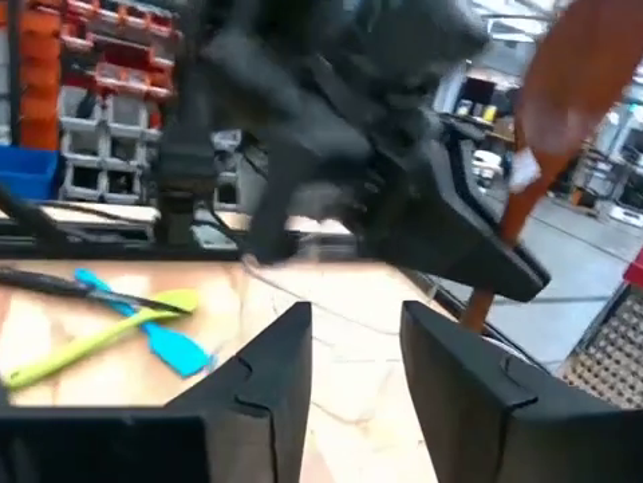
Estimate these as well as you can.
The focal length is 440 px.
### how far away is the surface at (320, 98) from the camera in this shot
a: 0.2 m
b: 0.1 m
a

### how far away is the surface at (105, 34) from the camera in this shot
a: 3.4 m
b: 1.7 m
b

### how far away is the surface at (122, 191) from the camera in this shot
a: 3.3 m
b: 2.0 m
b

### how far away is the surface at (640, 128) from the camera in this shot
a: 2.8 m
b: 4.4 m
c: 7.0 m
b

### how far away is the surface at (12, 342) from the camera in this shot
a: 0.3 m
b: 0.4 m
b

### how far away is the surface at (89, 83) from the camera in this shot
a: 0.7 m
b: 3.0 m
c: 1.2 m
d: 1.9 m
d

